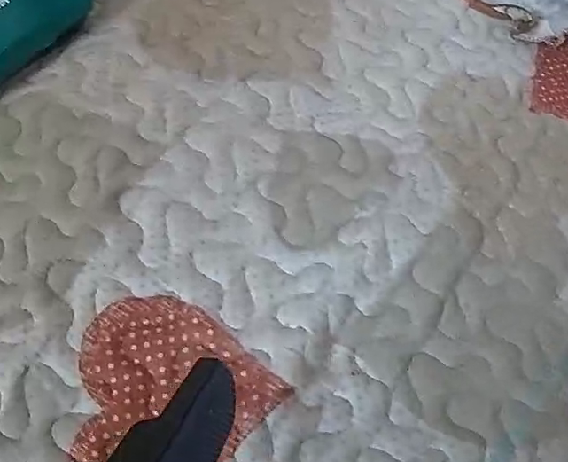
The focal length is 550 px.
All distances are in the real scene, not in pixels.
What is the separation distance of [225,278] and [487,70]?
0.655 ft

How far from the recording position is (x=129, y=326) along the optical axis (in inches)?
8.32

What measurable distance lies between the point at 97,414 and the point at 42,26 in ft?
0.62

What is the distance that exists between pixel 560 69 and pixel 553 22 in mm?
35

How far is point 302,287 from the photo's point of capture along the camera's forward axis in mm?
226

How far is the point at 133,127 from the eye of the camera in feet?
0.83

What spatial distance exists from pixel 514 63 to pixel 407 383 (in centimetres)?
21.3

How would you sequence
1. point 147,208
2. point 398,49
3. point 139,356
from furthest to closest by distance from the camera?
point 398,49 > point 147,208 > point 139,356

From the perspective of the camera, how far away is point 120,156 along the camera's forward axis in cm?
24.6

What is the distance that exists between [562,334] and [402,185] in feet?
0.34

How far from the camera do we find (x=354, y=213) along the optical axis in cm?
24.4

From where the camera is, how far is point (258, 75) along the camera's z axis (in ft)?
0.92

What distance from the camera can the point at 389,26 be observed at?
310mm

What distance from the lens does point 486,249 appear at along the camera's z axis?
245 millimetres

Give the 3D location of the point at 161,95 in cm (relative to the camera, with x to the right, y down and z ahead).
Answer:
(-6.3, -6.7, 26.5)

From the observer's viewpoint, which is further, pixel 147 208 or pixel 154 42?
pixel 154 42

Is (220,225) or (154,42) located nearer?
(220,225)

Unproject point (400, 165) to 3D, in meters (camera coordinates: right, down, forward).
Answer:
(0.056, -0.032, 0.259)

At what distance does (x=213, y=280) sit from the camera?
0.737 feet

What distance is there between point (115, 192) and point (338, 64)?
13.9 cm

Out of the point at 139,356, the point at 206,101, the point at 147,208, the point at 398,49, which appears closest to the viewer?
the point at 139,356

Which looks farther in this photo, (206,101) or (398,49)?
(398,49)

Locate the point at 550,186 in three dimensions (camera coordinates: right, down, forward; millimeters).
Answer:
(142, -24, 266)
